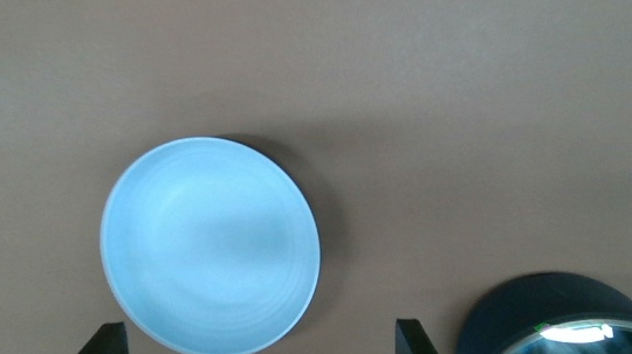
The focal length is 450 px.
(1) How distant is the blue plate at pixel (210, 248) from the gripper fingertips?
[A] 26.6 centimeters
[B] 12.8 centimeters
Solution: A
